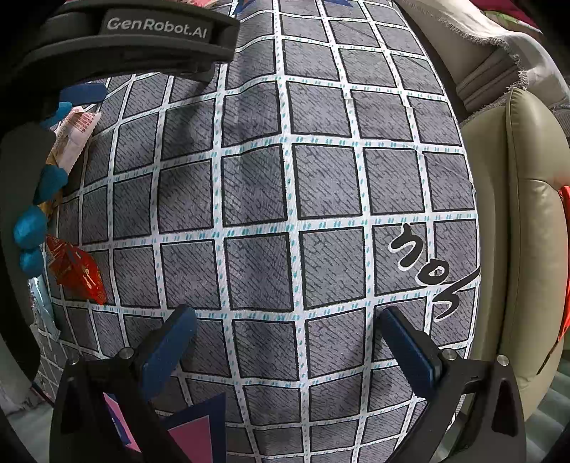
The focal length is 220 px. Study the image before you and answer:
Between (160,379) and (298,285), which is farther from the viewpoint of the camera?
(298,285)

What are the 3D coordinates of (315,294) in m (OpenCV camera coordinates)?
(0.016, 0.029, 0.124)

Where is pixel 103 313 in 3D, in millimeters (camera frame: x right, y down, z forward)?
(-154, 59, 131)

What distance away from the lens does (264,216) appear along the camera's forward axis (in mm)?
124

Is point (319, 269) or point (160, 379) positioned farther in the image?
point (319, 269)

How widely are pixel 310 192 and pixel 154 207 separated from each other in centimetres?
10.2

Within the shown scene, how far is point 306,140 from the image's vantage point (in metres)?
0.121

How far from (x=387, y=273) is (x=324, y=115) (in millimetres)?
105

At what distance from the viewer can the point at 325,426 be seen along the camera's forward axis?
0.128 m

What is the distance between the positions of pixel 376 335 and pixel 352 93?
16.3cm

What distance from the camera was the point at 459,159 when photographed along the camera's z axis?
0.117 meters

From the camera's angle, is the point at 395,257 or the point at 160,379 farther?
the point at 395,257

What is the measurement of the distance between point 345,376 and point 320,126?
16.3cm

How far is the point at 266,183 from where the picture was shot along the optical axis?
0.124 metres

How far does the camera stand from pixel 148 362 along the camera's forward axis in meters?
0.064

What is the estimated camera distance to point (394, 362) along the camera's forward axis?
125mm

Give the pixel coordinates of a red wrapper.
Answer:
(77, 271)

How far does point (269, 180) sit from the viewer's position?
0.405 feet
